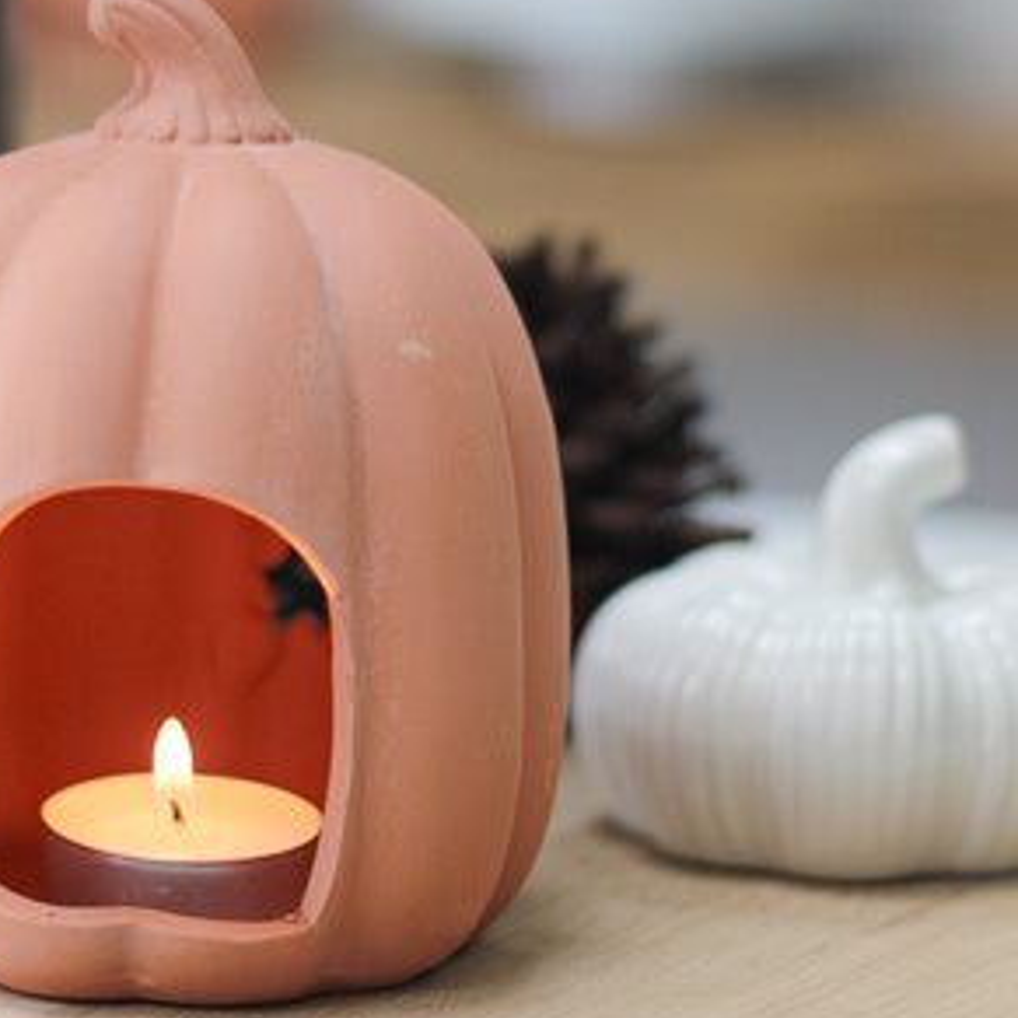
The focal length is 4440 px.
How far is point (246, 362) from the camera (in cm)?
58.6
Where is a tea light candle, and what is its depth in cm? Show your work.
Pixel: (180, 841)
Endpoints: (47, 834), (313, 848)
Size in pixels = √((313 - 47)² + (848 - 834)²) = 266 px
Real size ≈ 3.7 cm
Distance = focal length · real size / size in pixels = 4440 · 3.7 / 266 = 61.8 cm
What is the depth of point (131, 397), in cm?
58.8
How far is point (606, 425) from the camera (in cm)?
75.6
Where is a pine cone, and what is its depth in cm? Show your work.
Pixel: (617, 421)
Endpoints: (564, 246), (659, 564)
Size in pixels = √((659 - 564)² + (564 - 246)²) = 332 px
Real size ≈ 5.7 cm
Distance = focal length · real size / size in pixels = 4440 · 5.7 / 332 = 76.2 cm
